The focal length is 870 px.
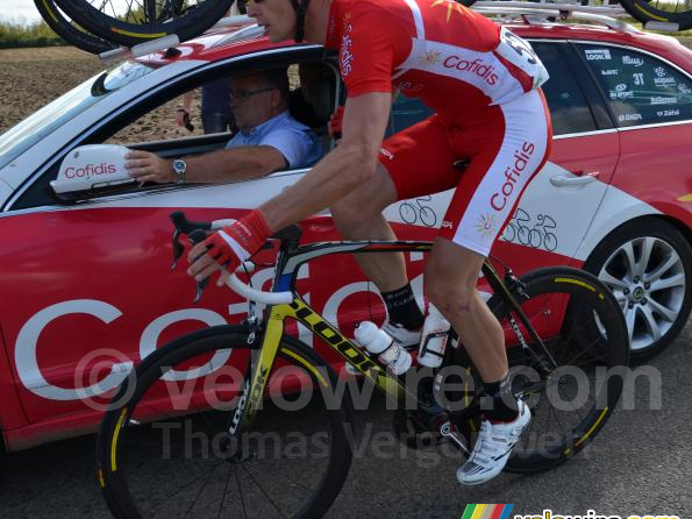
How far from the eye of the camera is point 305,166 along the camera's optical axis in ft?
11.9

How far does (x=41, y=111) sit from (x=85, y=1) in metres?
0.54

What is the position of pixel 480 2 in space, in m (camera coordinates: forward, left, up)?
(4.20, -0.65, 1.24)

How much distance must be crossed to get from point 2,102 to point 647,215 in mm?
17565

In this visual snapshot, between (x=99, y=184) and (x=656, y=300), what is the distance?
2.76m

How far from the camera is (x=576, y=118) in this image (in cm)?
403

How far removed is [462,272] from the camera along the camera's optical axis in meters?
2.89

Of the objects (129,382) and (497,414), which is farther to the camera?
(497,414)

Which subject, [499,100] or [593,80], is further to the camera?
[593,80]

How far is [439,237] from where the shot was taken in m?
2.92

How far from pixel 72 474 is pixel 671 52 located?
348 centimetres

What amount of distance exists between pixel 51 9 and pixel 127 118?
79 cm

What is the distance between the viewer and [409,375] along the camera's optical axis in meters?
3.13

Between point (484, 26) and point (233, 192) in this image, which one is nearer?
point (484, 26)

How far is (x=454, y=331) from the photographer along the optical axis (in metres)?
3.12

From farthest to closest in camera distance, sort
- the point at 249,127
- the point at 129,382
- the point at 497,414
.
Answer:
the point at 249,127 > the point at 497,414 > the point at 129,382

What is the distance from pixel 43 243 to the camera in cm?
315

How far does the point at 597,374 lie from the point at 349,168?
1.61 metres

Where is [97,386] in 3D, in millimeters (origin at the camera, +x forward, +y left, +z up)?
(3272, 931, -477)

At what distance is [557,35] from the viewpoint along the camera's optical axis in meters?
4.14

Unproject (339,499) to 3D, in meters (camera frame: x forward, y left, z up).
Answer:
(3.28, 0.03, -0.91)

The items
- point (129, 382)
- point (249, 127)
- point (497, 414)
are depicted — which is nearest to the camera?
point (129, 382)

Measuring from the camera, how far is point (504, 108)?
2952 mm
